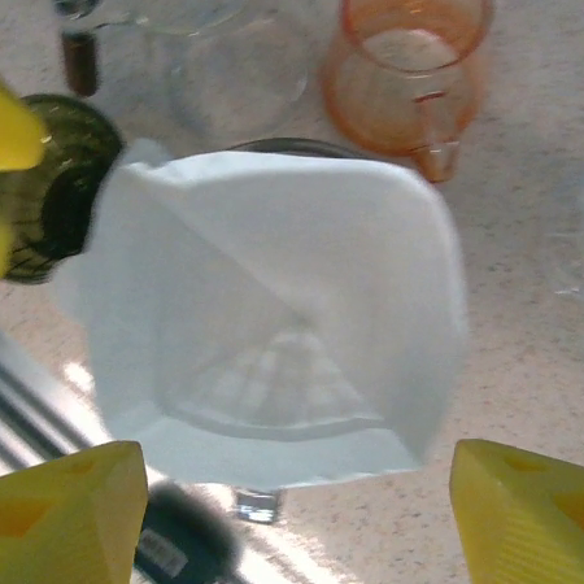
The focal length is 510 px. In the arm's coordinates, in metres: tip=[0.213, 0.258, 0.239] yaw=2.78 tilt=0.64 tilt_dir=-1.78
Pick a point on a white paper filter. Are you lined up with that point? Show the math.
White paper filter: pixel (277, 299)
Spot straight below the gripper: (318, 427)
Offset right in the picture: about -0.019 m
Offset up in the picture: about 0.044 m
Picture right, in the arm's axes = (cos(yaw), sin(yaw)) = (cos(2.78), sin(2.78)) = (-0.935, 0.354)
Picture up, in the arm's axes = (-sin(yaw), cos(yaw)) = (-0.354, -0.935)
Move = offset right * picture right + offset up * picture up = -0.019 * (-0.935, 0.354) + 0.044 * (-0.354, -0.935) = (0.002, -0.048) m
New position = tip + move = (0.213, 0.258) + (0.002, -0.048) = (0.215, 0.210) m
Length of the move = sqrt(0.002^2 + (-0.048)^2) = 0.048 m
Lined up (within 0.02 m)? 0.048 >= 0.02, so no
